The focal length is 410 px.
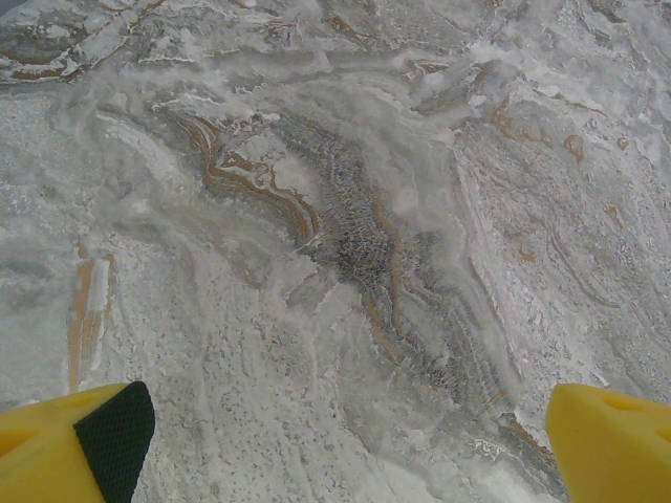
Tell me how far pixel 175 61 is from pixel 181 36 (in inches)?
0.56

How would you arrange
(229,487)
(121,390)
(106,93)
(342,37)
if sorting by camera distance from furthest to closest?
(342,37) → (106,93) → (229,487) → (121,390)

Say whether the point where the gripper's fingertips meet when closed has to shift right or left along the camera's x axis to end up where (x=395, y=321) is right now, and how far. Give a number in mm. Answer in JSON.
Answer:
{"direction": "right", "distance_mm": 22}

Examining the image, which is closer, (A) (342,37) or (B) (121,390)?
(B) (121,390)

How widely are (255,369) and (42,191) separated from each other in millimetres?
108

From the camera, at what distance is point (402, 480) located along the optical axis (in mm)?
161

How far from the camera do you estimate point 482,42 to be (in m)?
0.230

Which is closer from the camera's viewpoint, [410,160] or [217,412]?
[217,412]

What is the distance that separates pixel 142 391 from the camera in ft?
0.297

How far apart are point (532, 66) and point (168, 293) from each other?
0.747 feet

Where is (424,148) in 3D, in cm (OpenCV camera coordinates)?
(4.1, -5.1, 20.3)

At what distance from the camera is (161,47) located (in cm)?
18.5

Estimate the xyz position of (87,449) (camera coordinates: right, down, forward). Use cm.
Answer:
(-4.5, 3.5, 7.2)

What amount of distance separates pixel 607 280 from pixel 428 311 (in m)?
0.101

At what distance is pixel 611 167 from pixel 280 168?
0.184 meters

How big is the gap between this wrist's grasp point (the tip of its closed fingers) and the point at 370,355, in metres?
0.079

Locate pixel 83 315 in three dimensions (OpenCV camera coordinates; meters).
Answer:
(-0.095, 0.024, 0.151)

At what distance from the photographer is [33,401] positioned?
5.53 inches

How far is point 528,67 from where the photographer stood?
0.764 feet

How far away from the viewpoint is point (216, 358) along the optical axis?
15.7 centimetres

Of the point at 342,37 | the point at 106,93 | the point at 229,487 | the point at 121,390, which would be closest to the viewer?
the point at 121,390

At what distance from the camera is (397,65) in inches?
8.35

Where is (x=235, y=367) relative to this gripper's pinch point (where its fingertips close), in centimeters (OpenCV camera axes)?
(-4.2, 0.9, 6.5)

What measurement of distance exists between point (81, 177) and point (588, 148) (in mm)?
252

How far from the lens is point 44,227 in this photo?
0.155m

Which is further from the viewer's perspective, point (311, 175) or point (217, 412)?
point (311, 175)

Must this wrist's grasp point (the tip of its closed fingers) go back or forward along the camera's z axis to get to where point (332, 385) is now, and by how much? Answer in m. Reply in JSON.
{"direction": "forward", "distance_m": 0.072}
